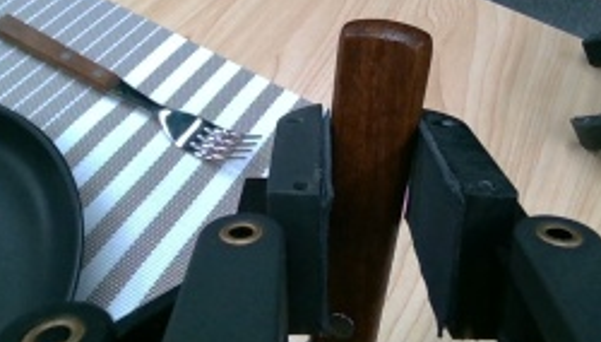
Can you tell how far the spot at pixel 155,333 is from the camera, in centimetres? Around 6.9 cm.
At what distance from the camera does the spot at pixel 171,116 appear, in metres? 0.320 m, roughly.
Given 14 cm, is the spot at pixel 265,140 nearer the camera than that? No.
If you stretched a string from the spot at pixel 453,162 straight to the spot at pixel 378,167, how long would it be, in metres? They're about 0.016 m apart.
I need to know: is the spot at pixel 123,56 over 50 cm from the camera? No.
